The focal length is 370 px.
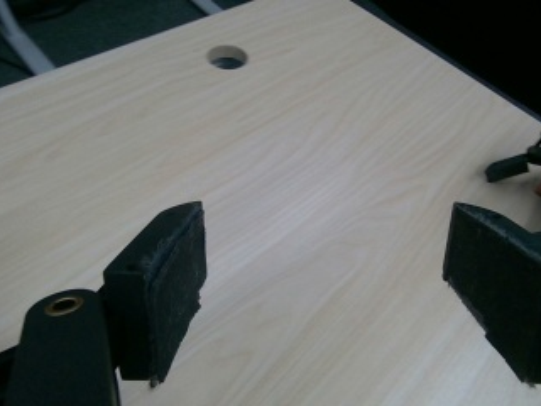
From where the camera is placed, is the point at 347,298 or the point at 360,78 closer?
the point at 347,298

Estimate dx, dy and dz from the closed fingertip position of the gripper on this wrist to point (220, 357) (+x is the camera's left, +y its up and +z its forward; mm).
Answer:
(53, -104, 153)

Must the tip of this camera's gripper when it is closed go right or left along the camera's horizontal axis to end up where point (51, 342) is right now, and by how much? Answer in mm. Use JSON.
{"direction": "left", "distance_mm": 51}

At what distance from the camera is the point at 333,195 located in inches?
13.96

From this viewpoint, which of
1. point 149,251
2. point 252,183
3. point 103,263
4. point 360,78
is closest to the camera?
point 149,251

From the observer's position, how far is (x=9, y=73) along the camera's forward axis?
134.3 cm

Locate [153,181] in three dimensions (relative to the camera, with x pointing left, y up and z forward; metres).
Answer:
(0.107, 0.019, 0.343)

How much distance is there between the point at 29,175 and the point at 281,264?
0.775 ft

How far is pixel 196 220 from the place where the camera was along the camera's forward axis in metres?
0.09

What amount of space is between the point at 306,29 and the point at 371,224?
0.31 m

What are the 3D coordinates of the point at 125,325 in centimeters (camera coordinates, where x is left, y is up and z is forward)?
(2.7, -2.3, 7.0)

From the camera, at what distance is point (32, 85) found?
1.296 ft

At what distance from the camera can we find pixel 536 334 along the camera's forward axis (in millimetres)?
67

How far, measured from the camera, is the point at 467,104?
17.85 inches

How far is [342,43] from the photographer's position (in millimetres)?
495

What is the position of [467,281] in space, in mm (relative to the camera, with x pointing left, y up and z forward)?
(-49, -20, 88)

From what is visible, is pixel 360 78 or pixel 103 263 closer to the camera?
pixel 103 263

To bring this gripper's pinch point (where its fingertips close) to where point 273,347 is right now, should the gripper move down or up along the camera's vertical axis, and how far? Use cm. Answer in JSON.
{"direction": "down", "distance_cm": 10.0}

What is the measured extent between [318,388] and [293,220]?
0.14 meters

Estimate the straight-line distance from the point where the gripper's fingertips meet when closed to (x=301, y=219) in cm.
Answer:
22.3

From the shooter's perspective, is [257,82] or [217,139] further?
[257,82]

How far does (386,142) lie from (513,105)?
0.21 m

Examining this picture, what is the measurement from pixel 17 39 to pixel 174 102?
4.725ft

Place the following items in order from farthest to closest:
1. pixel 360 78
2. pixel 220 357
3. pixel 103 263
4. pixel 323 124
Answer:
pixel 360 78, pixel 323 124, pixel 103 263, pixel 220 357

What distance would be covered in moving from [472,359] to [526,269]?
0.26 metres

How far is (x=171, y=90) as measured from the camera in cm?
41.1

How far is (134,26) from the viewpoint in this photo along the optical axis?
1589mm
